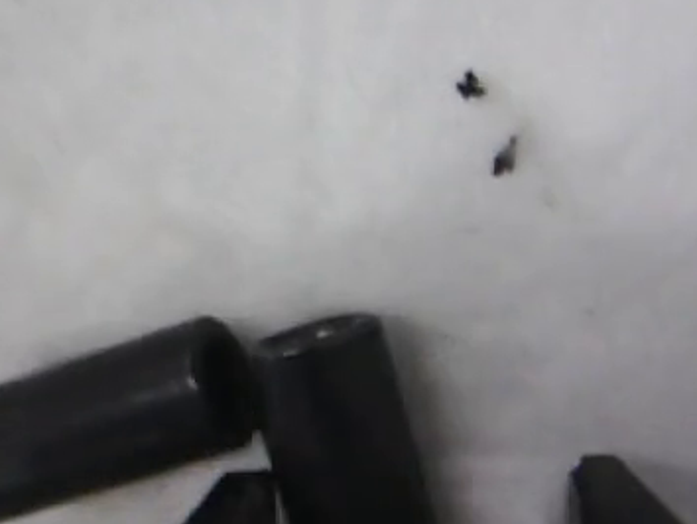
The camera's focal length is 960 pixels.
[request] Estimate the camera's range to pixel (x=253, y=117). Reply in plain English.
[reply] Roughly 12.5cm.
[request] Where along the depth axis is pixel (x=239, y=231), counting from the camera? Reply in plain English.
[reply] 12.7cm or so.
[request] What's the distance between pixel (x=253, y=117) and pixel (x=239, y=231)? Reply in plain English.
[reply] Roughly 1.5cm.
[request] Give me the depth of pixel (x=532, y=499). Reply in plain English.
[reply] The camera is 12.3cm from pixel (x=532, y=499).
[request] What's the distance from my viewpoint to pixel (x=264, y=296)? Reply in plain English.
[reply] Roughly 12.7cm from the viewpoint.
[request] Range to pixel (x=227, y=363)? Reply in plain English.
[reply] It's 12.1cm away.
